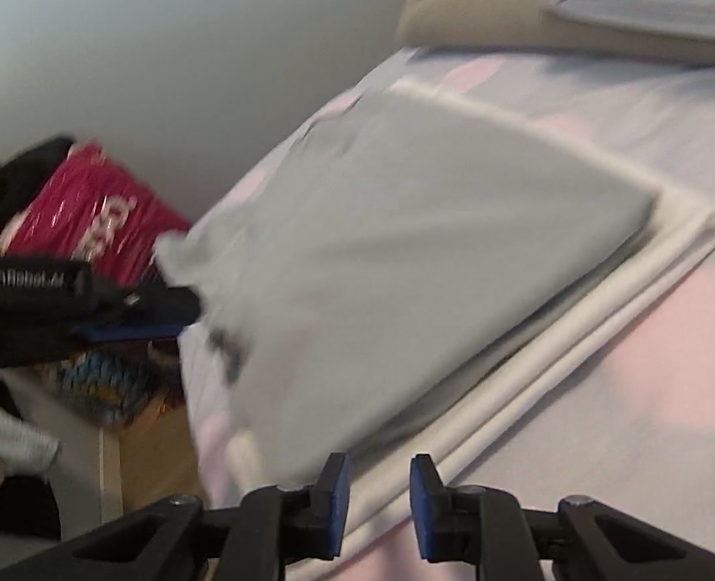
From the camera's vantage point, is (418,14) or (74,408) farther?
(74,408)

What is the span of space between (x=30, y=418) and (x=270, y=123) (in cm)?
104.0

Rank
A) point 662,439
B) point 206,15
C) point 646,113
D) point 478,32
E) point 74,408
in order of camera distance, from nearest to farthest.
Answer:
1. point 662,439
2. point 646,113
3. point 478,32
4. point 206,15
5. point 74,408

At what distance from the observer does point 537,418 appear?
0.612ft

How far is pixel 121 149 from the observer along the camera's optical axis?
3.828 feet

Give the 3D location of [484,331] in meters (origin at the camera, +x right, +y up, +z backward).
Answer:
(0.050, -0.016, -0.190)

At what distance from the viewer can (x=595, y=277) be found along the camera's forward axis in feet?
0.62

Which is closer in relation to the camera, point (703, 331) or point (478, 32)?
point (703, 331)

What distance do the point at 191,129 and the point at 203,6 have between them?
33.6 centimetres

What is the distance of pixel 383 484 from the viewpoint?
0.20 metres

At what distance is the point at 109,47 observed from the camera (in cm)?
102.0

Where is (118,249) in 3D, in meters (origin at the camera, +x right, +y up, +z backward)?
(-0.527, 0.101, -0.997)

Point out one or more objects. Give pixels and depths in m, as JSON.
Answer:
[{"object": "pink bag", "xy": [92, 214], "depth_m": 0.960}]

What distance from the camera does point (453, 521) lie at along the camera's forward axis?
87 mm

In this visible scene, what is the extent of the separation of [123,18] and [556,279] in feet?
4.11

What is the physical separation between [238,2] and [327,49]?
281 millimetres

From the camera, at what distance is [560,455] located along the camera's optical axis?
0.565 feet

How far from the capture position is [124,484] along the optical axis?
124.0 cm
